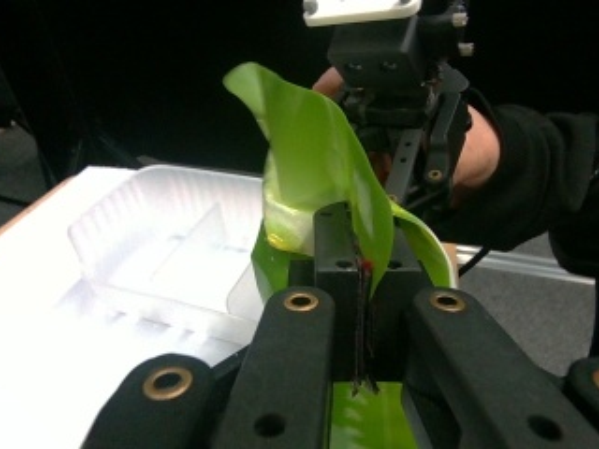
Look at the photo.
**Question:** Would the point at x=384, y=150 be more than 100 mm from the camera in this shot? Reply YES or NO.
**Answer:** YES

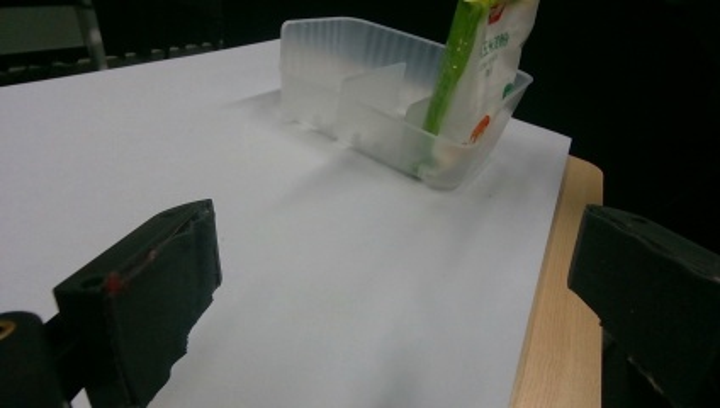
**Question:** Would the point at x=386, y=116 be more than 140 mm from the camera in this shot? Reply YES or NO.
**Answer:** YES

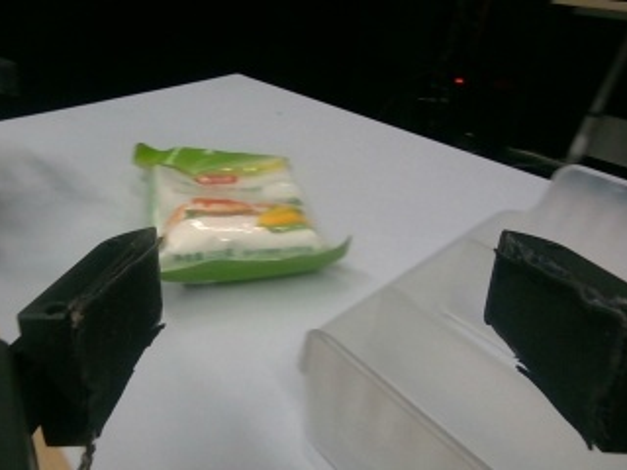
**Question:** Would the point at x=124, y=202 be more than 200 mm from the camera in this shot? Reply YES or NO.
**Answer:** YES

